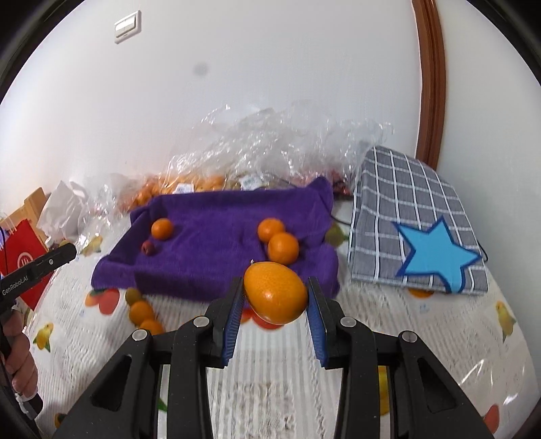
Q: Need the farther of pixel (360, 106) and pixel (420, 191) from the camera.
A: pixel (360, 106)
Q: Need the farther of pixel (151, 285) and pixel (302, 362) from the camera.
A: pixel (151, 285)
Q: Need the farther of pixel (243, 380) and pixel (316, 131) from the camera.
A: pixel (316, 131)
Q: how far away is pixel (244, 229) from the camera in this shot
Give it in millimeters. Roughly is fine.
A: 338
Q: how far is it pixel (244, 229) to pixel (360, 106)
Give it in millimeters. Roughly is fine.
A: 423
